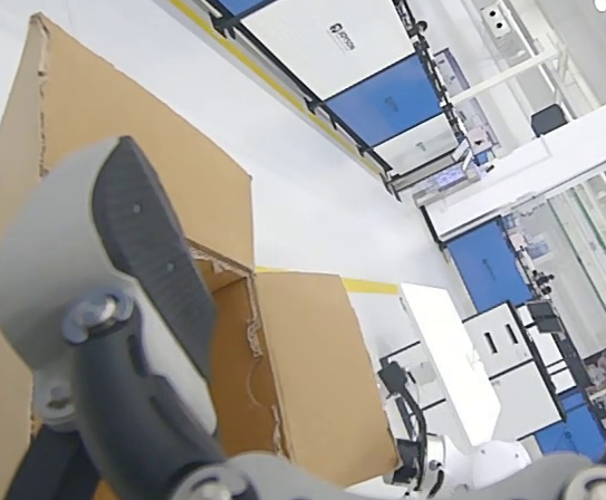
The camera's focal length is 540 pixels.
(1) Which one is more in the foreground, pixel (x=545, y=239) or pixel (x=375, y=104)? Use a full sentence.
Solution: Of pixel (x=545, y=239) and pixel (x=375, y=104), the shallower in depth is pixel (x=375, y=104).
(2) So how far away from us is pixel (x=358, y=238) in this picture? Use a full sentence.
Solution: In this image, the depth of pixel (x=358, y=238) is roughly 4.09 m.
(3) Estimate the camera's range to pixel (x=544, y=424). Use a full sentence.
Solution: The distance from the camera to pixel (x=544, y=424) is 2.98 m.
